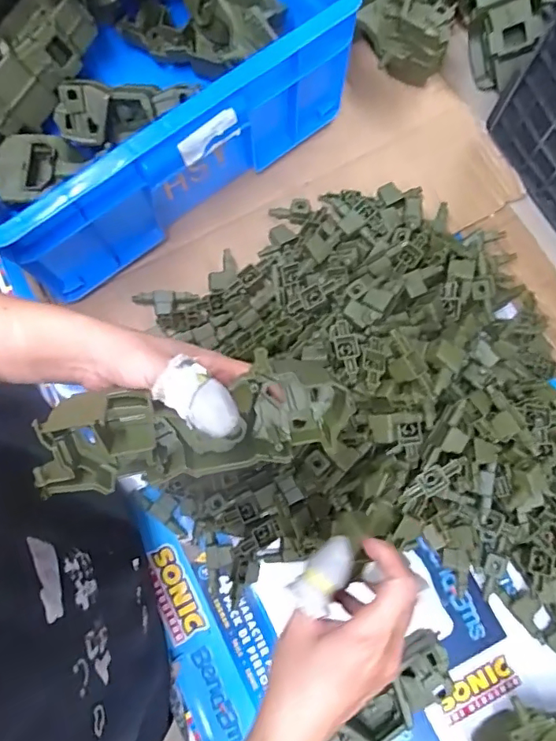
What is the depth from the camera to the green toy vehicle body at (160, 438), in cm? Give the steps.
Opposite edges: (35, 470), (353, 414)
True size across the line of sight ≈ 19.5 cm
Size in the image = sqrt((353 - 35)^2 + (470 - 414)^2) = 323 px
Focal length ≈ 510 px
Depth = focal length * true size / size in the image = 510 * 19.5 / 323 = 30.8 cm
